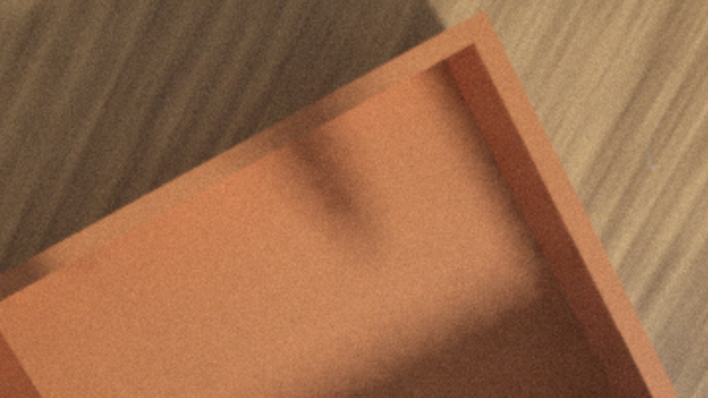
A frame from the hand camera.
In terms of distance from the camera, does the spot at pixel (239, 150) exceed the spot at pixel (105, 328)? Yes or no? No.
Tell me the distance from the viewpoint to the tray at (326, 339). 0.170 metres.
what is distance between the spot at pixel (58, 371) and the tray at (326, 339) 0.063 metres.
I'd like to know the distance between the spot at pixel (515, 170) and the spot at pixel (239, 150). 0.059 metres.
quick q: the spot at pixel (332, 347) under 0.32 metres from the cam? Yes or no? Yes.
How far from the camera would you say the spot at pixel (58, 371) is? 0.167 metres.
What's the depth to the spot at pixel (515, 170)? 0.155 metres.
